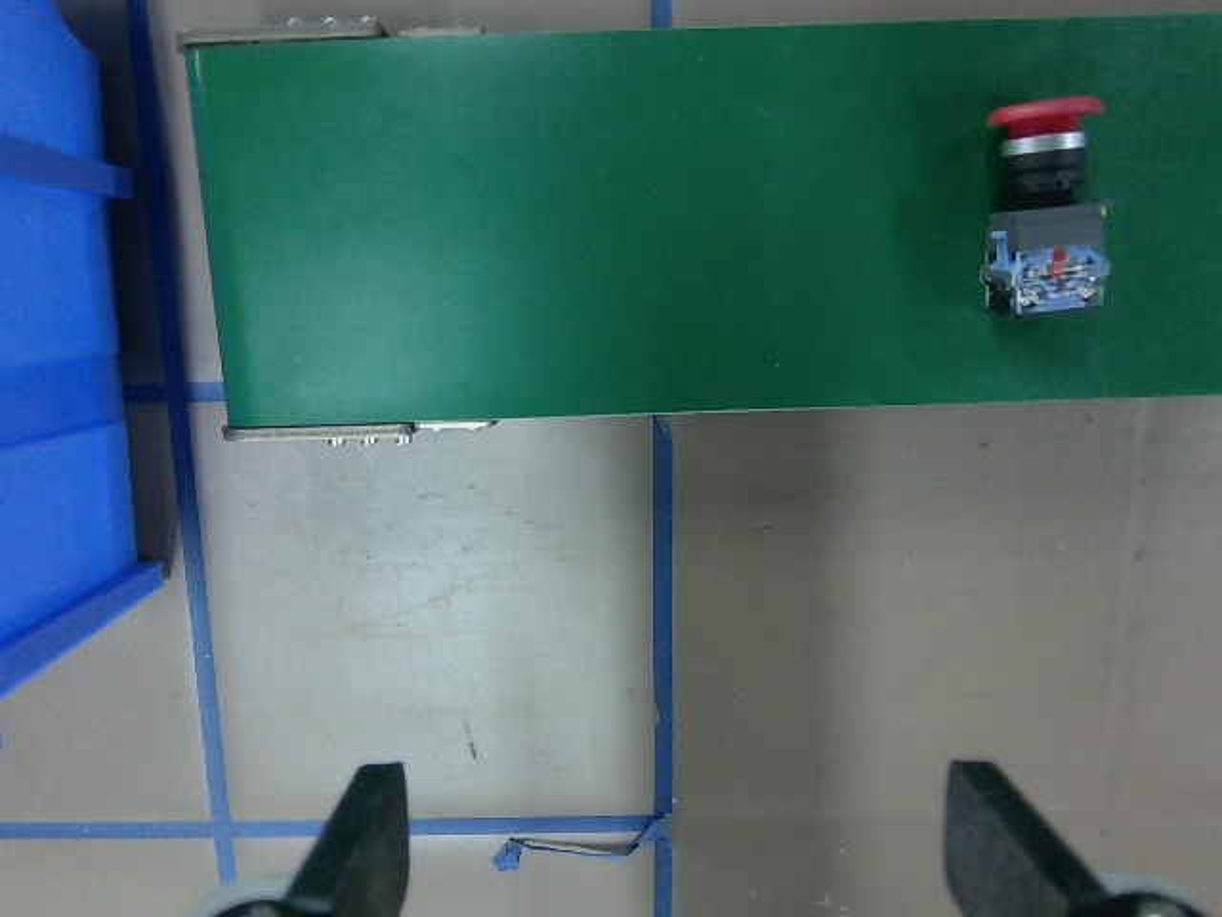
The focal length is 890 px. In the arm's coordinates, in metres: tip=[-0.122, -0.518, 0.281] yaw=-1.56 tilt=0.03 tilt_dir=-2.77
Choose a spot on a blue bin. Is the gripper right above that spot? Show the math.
Blue bin: at (69, 572)
Where the gripper would land: (638, 495)
Gap right in the picture ~ -0.251 m
Gap up in the picture ~ -0.017 m
Picture right, in the arm's axes = (cos(yaw), sin(yaw)) = (cos(-1.56), sin(-1.56)) = (0.011, -1.000)
Picture up, in the arm's axes = (-sin(yaw), cos(yaw)) = (1.000, 0.011)
Move = gap right * picture right + gap up * picture up = -0.251 * (0.011, -1.000) + (-0.017) * (1.000, 0.011) = (-0.020, 0.251) m
Goal = tip + move = (-0.122, -0.518) + (-0.020, 0.251) = (-0.142, -0.267) m
Length of the move = sqrt((-0.020)**2 + 0.251**2) = 0.252 m
Lined up (within 0.02 m)? 0.252 >= 0.02, so no
